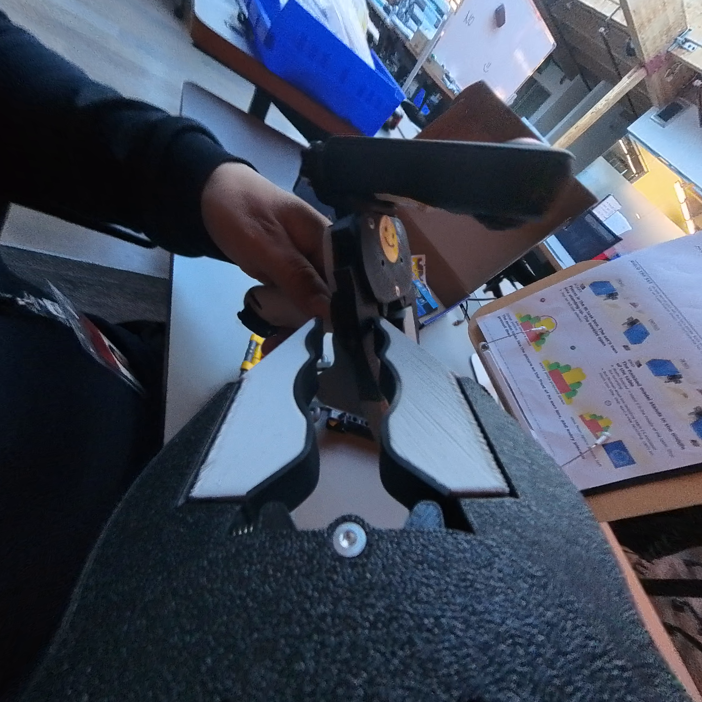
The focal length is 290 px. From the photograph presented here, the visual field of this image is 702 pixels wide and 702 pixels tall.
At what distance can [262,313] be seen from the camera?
0.210 meters

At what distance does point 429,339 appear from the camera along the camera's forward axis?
1.763 feet

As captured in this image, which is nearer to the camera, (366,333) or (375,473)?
(366,333)

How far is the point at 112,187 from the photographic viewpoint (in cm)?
20.9

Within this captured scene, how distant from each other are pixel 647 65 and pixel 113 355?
8109 millimetres

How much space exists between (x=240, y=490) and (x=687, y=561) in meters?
3.925

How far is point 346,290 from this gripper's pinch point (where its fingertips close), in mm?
20

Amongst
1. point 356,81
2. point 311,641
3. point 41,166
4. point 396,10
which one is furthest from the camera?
point 396,10

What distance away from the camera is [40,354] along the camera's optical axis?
17.7 centimetres

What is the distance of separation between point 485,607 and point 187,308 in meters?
0.323

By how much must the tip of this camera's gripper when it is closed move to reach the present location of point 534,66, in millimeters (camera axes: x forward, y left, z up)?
(2300, -1531, 2357)

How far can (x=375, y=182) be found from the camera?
0.462ft

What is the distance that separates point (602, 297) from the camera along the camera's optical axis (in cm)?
43.9

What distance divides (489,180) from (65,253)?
1252 mm

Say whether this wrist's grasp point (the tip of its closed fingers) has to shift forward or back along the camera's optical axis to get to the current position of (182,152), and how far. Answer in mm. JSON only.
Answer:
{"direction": "forward", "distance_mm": 37}

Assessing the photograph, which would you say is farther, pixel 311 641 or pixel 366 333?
pixel 366 333

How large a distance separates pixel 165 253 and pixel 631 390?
1351 mm

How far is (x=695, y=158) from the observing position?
4.812 meters

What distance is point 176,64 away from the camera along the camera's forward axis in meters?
1.843

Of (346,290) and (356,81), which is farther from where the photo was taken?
(356,81)

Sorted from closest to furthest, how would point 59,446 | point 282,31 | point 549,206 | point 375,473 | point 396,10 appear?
point 549,206, point 59,446, point 375,473, point 282,31, point 396,10

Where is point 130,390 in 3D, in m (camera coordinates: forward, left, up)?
(0.250, 0.187, -0.034)

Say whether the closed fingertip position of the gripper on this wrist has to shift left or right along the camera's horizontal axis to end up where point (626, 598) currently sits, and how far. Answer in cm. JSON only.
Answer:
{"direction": "right", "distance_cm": 4.5}

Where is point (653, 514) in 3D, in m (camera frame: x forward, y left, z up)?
(1.438, -1.475, -0.801)

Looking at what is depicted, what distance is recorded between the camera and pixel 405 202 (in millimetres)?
144

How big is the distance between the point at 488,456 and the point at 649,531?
2.171 meters

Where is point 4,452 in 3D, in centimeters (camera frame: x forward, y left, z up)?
(15.3, 18.0, -5.3)
